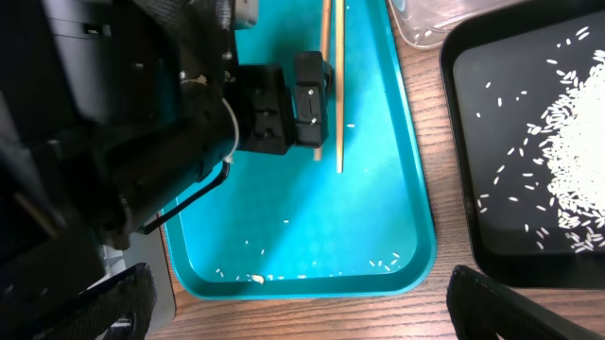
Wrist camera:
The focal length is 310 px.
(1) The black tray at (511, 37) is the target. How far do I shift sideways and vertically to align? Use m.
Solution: 0.16 m right and 0.07 m up.
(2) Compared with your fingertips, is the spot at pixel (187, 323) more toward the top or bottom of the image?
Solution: Bottom.
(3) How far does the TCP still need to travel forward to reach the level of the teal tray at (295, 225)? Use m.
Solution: 0.19 m.
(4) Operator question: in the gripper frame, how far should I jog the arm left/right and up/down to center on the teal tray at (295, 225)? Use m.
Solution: 0.01 m left and 0.11 m down.
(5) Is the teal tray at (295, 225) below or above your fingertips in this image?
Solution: Above.
